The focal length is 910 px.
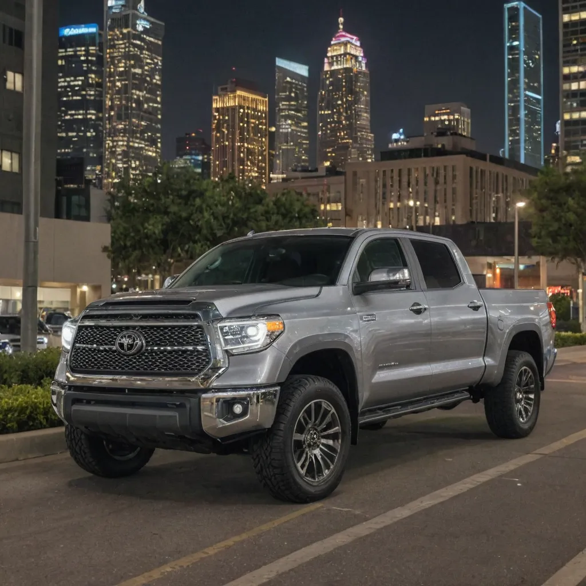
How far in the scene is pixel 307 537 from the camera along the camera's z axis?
554cm

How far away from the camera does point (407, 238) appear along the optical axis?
327 inches

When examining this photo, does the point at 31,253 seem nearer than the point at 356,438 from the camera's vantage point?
No

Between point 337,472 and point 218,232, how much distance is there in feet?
144

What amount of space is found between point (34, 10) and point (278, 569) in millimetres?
9006

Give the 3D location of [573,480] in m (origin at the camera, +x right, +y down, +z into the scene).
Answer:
(2.24, 1.50, 7.23)

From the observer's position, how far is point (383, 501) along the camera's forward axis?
6.52m

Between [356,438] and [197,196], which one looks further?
[197,196]

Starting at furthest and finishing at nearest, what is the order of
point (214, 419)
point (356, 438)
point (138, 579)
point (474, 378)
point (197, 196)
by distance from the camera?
point (197, 196) > point (474, 378) > point (356, 438) > point (214, 419) > point (138, 579)

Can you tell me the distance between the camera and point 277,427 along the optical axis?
6227 millimetres

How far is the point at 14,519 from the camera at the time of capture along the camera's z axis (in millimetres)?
6105

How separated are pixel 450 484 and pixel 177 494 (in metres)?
2.13

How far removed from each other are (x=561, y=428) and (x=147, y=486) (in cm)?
520

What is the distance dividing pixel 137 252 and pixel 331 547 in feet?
153

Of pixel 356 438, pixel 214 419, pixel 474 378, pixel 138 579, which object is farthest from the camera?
pixel 474 378

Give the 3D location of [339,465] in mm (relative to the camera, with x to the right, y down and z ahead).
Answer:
(344, 1273, 6688)

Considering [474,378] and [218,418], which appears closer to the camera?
[218,418]

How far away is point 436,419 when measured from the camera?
1127 centimetres

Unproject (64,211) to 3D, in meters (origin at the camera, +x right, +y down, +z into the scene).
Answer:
(-17.98, -6.43, 71.44)

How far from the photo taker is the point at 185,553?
17.1ft

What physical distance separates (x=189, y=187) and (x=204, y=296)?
4445 centimetres

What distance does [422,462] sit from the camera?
8.09 m

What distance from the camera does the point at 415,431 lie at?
10.1 meters
